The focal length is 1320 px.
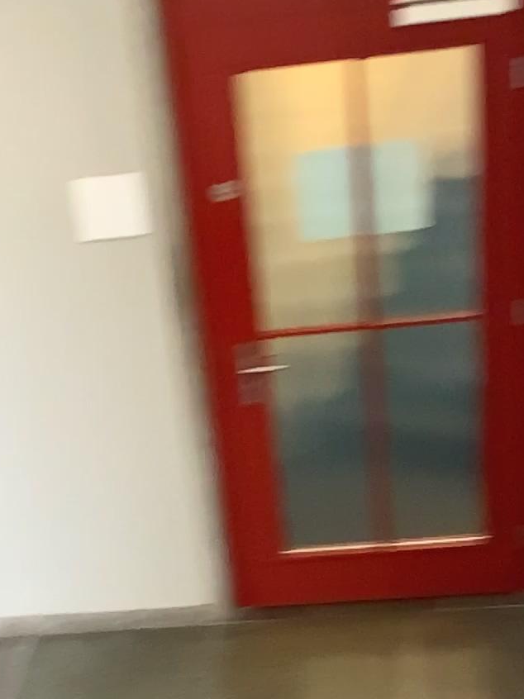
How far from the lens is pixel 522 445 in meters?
4.70

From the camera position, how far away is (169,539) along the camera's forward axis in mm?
4846

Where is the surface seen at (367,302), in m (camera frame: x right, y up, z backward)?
(0.36, 0.16, -4.60)

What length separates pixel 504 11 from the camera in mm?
4212

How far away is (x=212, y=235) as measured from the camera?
4.48 metres

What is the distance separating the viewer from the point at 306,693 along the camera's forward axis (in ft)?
14.5

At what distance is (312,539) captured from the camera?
490cm

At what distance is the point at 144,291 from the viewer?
178 inches

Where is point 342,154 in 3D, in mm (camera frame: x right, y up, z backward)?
(264, 632, -4424)

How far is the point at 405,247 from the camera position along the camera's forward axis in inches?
178

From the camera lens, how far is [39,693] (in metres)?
4.54
